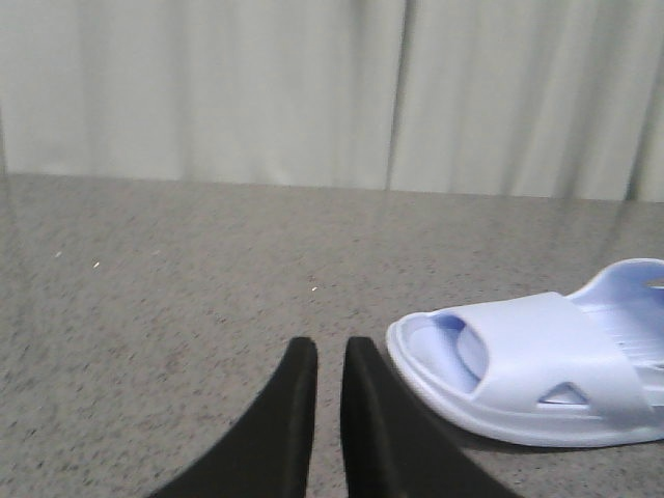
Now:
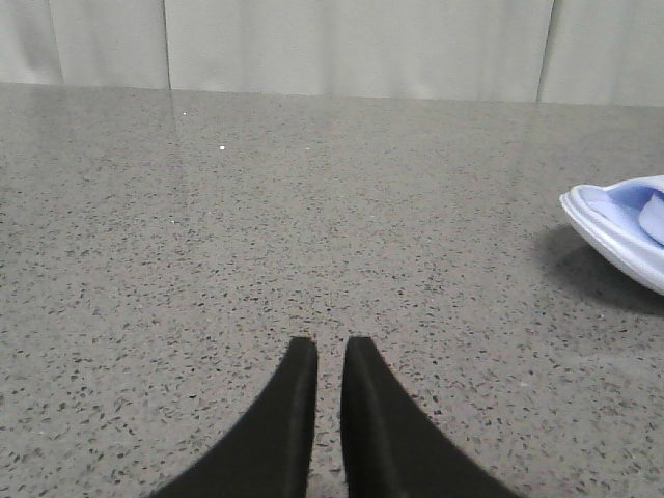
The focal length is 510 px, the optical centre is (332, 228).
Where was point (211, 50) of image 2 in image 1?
[54, 132]
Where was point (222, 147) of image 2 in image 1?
[58, 254]
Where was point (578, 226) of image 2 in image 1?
[398, 370]
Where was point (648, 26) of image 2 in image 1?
[477, 127]
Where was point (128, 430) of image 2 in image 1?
out of view
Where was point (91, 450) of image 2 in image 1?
out of view
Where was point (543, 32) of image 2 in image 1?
[389, 129]
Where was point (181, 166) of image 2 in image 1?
[5, 282]
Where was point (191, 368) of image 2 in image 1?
out of view
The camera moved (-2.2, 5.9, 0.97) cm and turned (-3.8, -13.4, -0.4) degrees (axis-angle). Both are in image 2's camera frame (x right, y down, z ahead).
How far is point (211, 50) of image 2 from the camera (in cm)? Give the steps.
Same point in image 1: (54, 132)
Lens distortion: small
With the camera's turn undone = (54, 132) rotated by (3.8, 13.4, 0.4) degrees = (192, 105)
Disparity in y = 105 - 50 = 55 px
Pixels from centre = 105 - 228 = -123 px
Depth = (focal length · move down - pixels from centre · move ahead) / disparity = (510 · 5.9 - (-123) · 0.97) / 55 = (3009 - (-119.31)) / 55 = 3128.31 / 55 = 56.9 cm
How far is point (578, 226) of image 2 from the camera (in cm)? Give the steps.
Same point in image 1: (398, 370)
Lens distortion: small
With the camera's turn undone = (398, 370) rotated by (3.8, 13.4, 0.4) degrees = (522, 342)
Disparity in y = 342 - 226 = 116 px
Pixels from centre = 342 - 228 = 114 px
Depth = (focal length · move down - pixels from centre · move ahead) / disparity = (510 · 5.9 - 114 · 0.97) / 116 = (3009 - 110.58) / 116 = 2898.42 / 116 = 25.0 cm
